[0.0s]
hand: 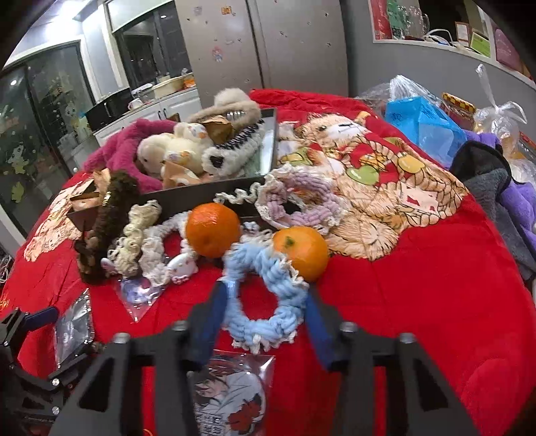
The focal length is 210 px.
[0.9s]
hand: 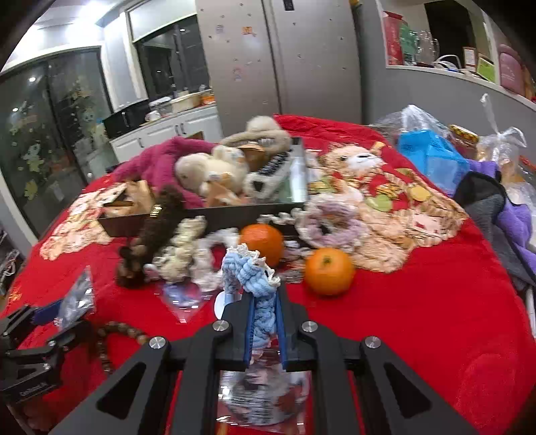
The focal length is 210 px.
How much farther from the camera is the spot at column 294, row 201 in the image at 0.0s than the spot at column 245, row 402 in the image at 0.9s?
63 mm.
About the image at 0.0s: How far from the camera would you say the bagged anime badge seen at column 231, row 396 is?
83 mm.
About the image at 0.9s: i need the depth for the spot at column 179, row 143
287 mm.
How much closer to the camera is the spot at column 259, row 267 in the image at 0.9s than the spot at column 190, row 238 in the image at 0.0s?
23 mm.
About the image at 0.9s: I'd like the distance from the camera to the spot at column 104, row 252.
242 mm.
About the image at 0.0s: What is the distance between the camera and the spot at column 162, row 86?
1280 mm.
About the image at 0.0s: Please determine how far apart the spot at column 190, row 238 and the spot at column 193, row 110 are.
1688 mm.
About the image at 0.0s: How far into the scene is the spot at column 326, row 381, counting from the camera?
85 mm.
